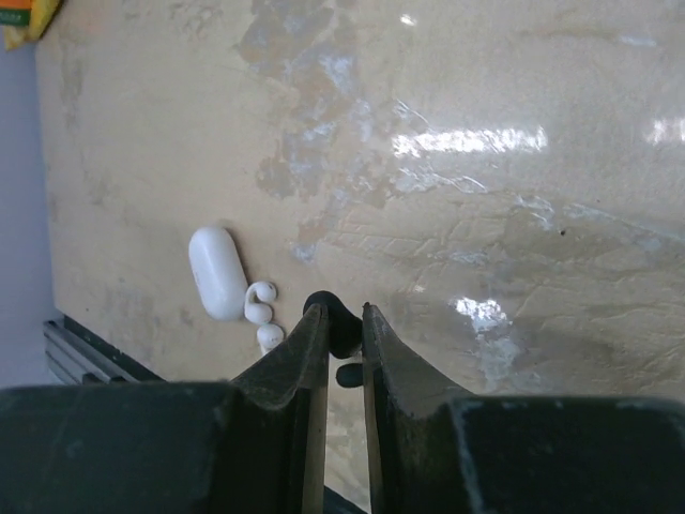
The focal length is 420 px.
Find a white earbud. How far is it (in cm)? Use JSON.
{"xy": [270, 334], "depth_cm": 25.7}
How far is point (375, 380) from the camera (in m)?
0.083
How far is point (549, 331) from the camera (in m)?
0.159
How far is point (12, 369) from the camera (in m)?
0.625
